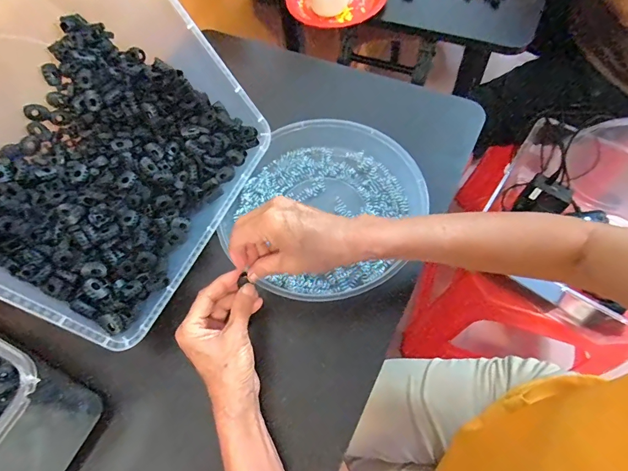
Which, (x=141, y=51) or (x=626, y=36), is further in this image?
(x=626, y=36)

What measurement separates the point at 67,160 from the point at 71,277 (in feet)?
0.457

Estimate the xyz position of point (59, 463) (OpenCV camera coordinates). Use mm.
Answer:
(-220, 197, 326)

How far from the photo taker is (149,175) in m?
0.423

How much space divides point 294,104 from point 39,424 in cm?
57.2

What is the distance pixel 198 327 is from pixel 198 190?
0.165 metres

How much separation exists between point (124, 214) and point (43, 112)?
138mm

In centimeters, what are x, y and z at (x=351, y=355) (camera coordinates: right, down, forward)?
(4.0, 12.6, 39.6)

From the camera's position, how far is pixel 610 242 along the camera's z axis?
0.298 metres

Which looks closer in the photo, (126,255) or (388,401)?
(126,255)

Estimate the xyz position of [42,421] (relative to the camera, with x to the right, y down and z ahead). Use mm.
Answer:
(-226, 155, 313)

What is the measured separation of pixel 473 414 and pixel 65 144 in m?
0.579

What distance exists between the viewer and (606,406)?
0.849 feet

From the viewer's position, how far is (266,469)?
30.5 centimetres

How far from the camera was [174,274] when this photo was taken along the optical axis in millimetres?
393

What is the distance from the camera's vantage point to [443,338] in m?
0.963

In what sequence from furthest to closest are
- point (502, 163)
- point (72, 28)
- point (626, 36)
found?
1. point (502, 163)
2. point (626, 36)
3. point (72, 28)

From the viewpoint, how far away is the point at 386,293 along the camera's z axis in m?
0.404

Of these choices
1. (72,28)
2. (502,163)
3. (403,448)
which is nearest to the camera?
(72,28)

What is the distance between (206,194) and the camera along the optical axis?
0.434 meters

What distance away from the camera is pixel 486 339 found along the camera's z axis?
1.072 m

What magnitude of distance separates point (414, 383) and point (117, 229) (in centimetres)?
41.0

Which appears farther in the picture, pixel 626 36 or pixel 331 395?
pixel 626 36
